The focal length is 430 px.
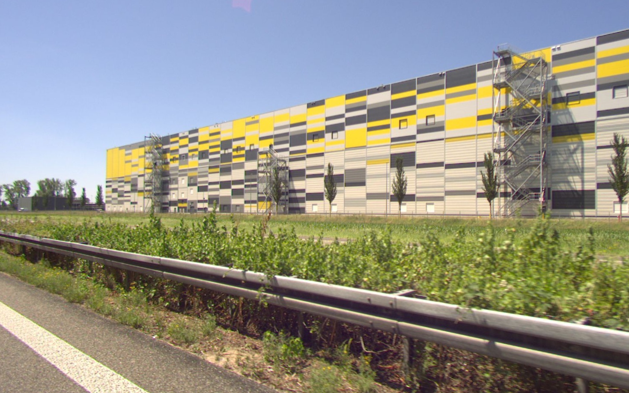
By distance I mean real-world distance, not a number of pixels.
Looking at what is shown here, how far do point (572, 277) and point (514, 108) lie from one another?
246 ft

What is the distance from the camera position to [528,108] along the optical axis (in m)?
71.7

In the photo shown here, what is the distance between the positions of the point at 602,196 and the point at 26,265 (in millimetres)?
73537

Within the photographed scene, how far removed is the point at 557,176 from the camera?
223 feet

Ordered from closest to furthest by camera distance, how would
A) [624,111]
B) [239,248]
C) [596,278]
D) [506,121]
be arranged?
[596,278] < [239,248] < [624,111] < [506,121]

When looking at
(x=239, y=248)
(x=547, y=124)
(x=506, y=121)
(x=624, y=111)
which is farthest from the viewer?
(x=506, y=121)

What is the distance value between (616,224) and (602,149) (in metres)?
22.3

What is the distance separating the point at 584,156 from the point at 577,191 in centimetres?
530

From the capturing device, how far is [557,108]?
68.5 metres

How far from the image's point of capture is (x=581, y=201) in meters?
65.6

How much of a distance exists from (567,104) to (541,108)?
3951 mm

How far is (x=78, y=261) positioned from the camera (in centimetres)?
1054

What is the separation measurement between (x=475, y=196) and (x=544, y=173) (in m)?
12.5

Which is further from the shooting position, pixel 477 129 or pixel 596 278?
pixel 477 129

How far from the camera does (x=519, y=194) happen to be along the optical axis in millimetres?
72108

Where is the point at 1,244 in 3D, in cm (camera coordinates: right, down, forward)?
(-1132, 168, 1602)

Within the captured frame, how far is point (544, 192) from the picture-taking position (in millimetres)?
69290

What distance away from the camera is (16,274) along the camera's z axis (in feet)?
32.5

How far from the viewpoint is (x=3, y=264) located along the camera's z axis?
35.3 feet

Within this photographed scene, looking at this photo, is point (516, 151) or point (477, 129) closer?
point (516, 151)

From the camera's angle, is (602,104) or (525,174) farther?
(525,174)

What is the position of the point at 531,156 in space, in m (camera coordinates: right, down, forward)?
(37.00, -6.65, 70.95)

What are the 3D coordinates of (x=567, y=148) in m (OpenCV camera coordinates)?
(40.92, -7.54, 67.18)
